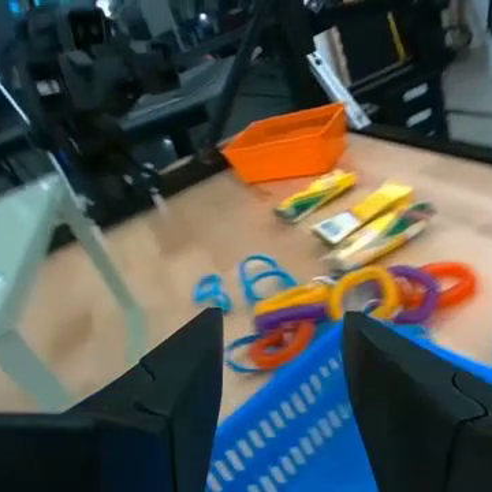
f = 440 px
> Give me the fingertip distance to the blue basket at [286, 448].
14.9 cm
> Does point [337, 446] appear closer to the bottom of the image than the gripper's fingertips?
yes
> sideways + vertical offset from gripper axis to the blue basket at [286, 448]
1.5 cm right, 12.1 cm down
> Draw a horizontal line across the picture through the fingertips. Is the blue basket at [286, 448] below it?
yes
